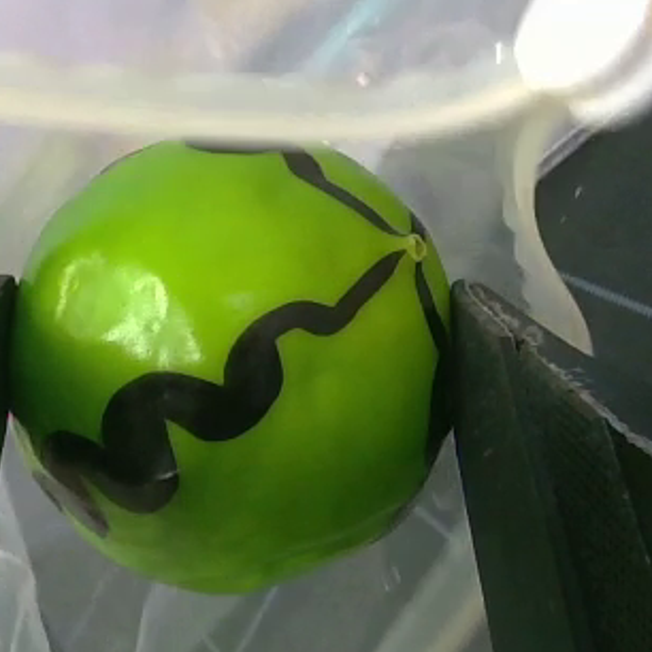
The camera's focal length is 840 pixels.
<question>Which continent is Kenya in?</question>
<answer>Kenya is in Africa.</answer>
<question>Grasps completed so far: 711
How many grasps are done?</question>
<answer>711 grasps</answer>
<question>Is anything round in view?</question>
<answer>Yes, there is something round in view.</answer>
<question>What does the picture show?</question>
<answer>A shiny green ball with wavy black stripes sits between dark gripper jaws, with translucent whitish plastic behind it.</answer>
<question>What's the range from the camera to the green ball at (222, 361), in inches? Reply in plain English.</question>
<answer>Its depth is about 4.4 in.</answer>
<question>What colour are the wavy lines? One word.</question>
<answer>Black</answer>
<question>Not the length, the width: how wide is the green ball at (222, 361), in inches? Reply in plain English.</question>
<answer>Roughly 2.7 in.</answer>
